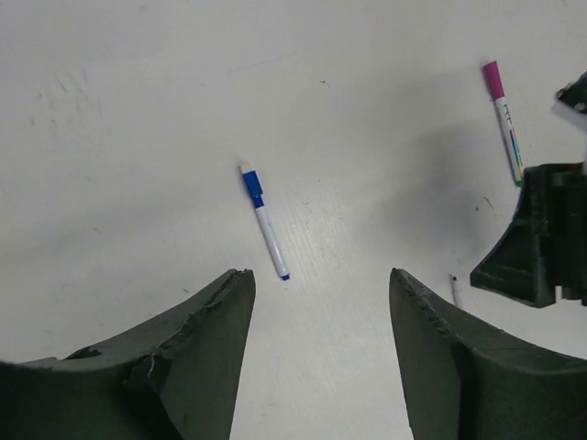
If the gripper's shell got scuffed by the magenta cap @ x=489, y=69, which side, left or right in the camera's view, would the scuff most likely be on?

right

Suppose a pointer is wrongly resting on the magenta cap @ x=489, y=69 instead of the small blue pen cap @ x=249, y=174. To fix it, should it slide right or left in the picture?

left

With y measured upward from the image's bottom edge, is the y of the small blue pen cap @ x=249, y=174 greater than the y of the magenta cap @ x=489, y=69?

no

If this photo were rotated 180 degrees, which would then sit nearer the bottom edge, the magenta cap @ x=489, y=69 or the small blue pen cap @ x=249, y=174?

the magenta cap

